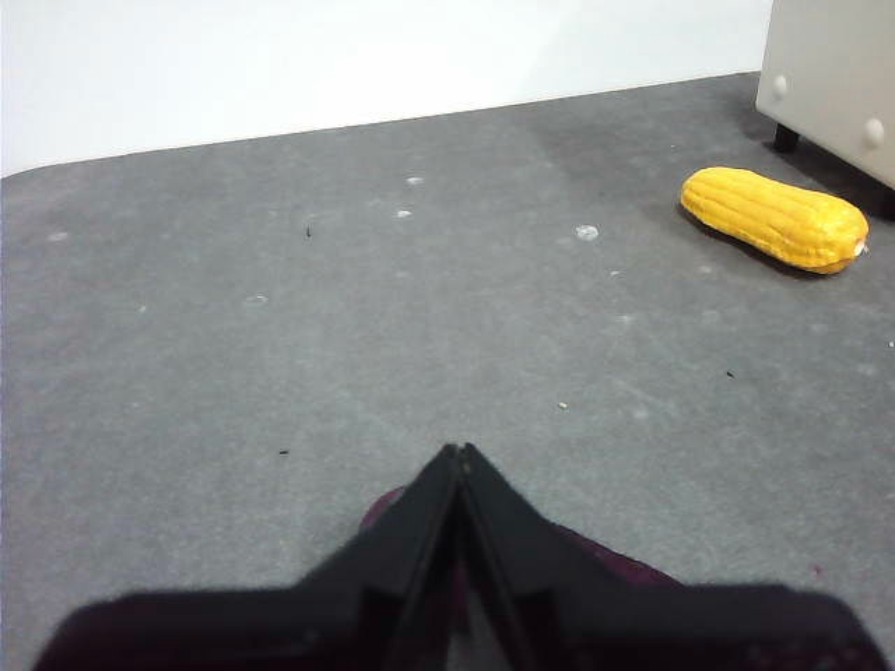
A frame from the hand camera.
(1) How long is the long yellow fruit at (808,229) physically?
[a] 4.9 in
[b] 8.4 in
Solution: a
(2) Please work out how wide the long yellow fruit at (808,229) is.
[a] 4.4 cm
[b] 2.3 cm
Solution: a
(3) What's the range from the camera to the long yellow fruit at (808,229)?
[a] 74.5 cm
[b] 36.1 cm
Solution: b
